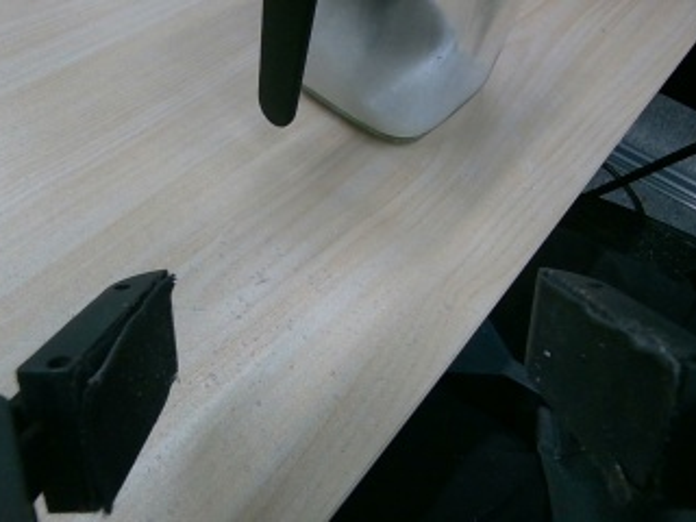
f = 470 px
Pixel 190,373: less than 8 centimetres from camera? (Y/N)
N

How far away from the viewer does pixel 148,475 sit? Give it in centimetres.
11.3

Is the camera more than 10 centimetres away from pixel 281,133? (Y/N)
Y

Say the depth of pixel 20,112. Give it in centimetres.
16.9

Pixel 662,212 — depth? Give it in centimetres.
117.3

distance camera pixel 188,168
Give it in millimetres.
165

